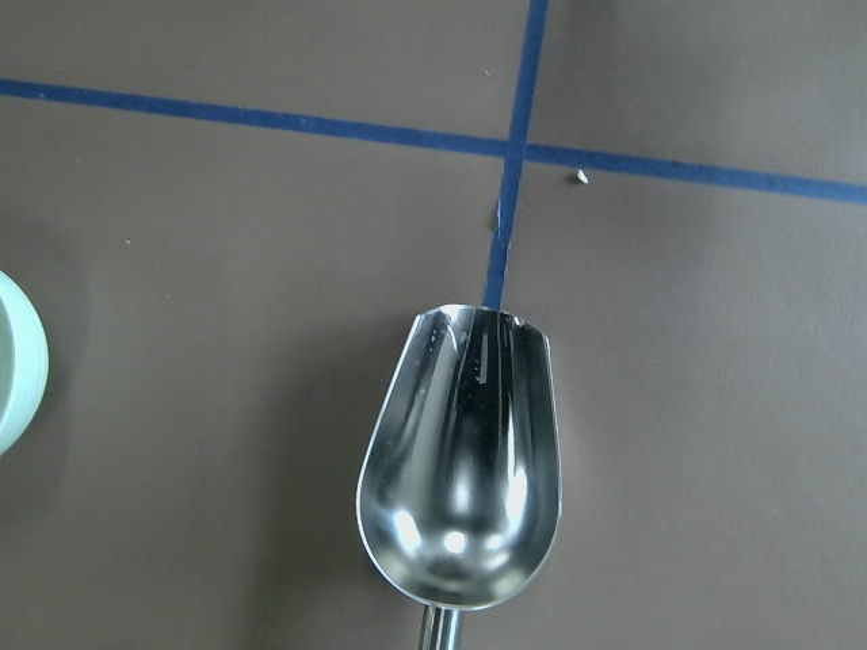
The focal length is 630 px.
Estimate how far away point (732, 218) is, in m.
0.334
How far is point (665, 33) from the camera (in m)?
0.344
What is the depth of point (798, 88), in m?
0.335
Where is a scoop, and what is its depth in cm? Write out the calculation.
Position in the image: (459, 459)
Opposite edges: (429, 604), (510, 314)
Size in the image = sqrt((510 - 429)**2 + (604 - 314)**2) = 301 px
Actual size ~ 14.9 cm
Distance from the camera = focal length * actual size / size in the image = 630 * 14.9 / 301 = 31.2 cm
